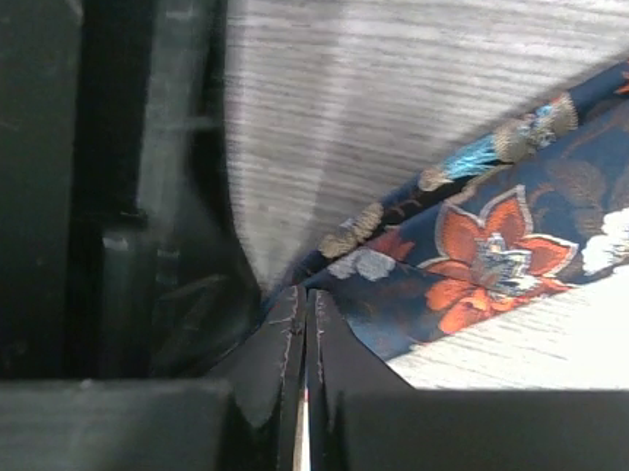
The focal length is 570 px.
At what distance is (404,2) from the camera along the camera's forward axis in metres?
0.135

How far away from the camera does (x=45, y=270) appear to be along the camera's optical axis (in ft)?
0.211

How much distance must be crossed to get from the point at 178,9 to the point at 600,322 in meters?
0.123

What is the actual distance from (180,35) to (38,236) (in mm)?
29

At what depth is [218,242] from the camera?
0.128 m

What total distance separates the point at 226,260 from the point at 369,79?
57mm

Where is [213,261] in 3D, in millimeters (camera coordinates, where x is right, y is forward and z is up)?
(-23, 129, -6)

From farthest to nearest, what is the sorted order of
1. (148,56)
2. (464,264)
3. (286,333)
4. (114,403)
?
(464,264)
(286,333)
(148,56)
(114,403)

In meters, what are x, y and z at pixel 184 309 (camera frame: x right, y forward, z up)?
(-0.028, 0.123, -0.016)

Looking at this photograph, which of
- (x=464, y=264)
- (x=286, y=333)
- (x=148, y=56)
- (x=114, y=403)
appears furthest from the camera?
(x=464, y=264)

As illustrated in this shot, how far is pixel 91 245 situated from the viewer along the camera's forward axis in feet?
0.246

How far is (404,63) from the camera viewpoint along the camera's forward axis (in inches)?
5.46

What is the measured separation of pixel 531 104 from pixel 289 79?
0.198 ft

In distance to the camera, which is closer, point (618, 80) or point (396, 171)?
point (618, 80)

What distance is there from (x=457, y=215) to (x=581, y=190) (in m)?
0.027

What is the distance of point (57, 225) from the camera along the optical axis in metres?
0.064

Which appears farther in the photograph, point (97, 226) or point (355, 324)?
point (355, 324)

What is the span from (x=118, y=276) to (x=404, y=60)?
0.092 metres

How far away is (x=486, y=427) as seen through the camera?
33 millimetres

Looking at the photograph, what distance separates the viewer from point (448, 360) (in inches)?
6.15

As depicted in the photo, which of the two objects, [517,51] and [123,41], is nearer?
[123,41]

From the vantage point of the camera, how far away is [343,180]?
152mm

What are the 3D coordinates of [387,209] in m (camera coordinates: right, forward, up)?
(0.018, 0.143, 0.007)
